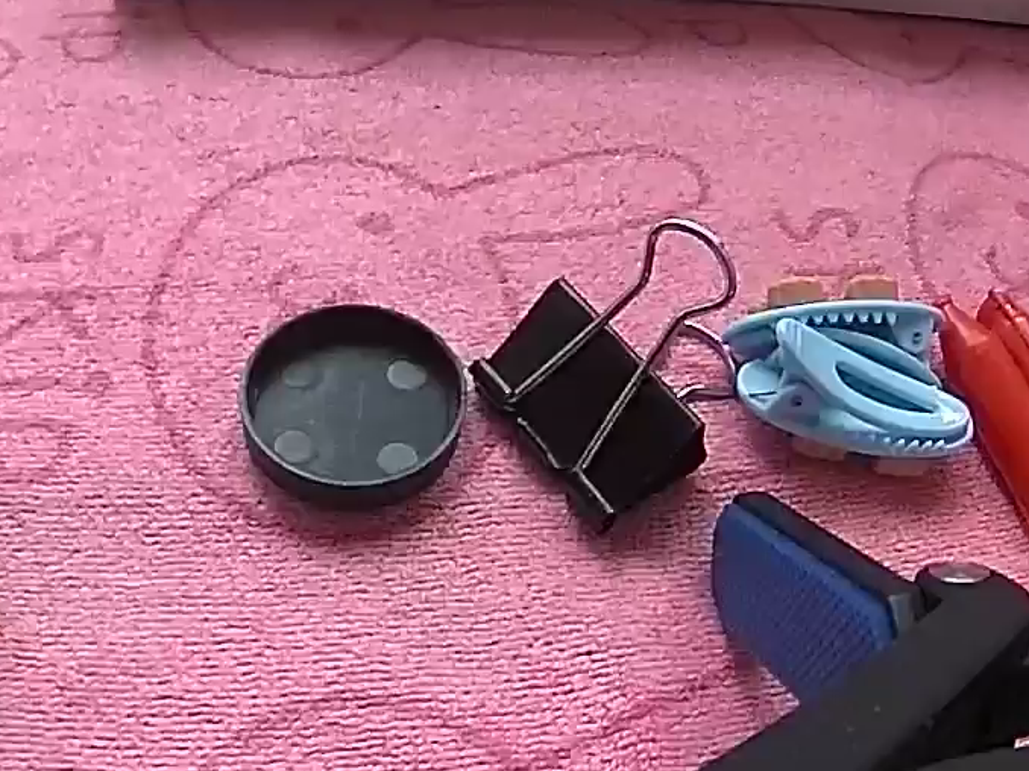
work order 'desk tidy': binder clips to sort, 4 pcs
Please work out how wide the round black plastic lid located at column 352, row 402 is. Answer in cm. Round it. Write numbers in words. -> three centimetres
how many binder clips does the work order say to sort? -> 4 pcs
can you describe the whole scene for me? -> a round black lid-like piece, a black binder clip and a light blue plastic clip sit in a row on fuzzy pink fabric. something shiny and red is cut off at the right edge, and a black gripper finger with a blue pad reaches in from the lower right.
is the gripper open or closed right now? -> can't tell, only one jaw is clearly in view
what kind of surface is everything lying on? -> soft pink fabric with outline drawings
